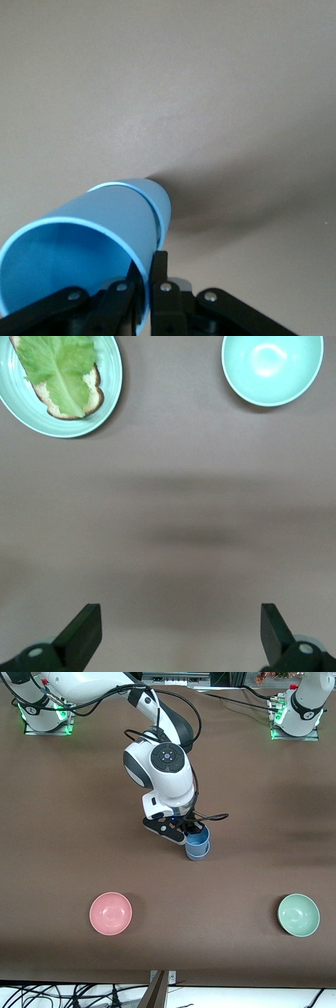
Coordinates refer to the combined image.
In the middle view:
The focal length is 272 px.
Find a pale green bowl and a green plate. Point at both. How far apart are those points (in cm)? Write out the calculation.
Pale green bowl: pixel (272, 367), depth ~ 40.6 cm
Green plate: pixel (109, 392), depth ~ 42.3 cm
Offset across the image ~ 25.2 cm
Depth offset = 42.3 - 40.6 = 1.7 cm
Straight-line distance = sqrt(offset across the image**2 + depth offset**2) = sqrt(25.2**2 + 1.7**2) = 25.3 cm
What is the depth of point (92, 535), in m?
0.50
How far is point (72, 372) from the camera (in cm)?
39.6
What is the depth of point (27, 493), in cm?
48.0
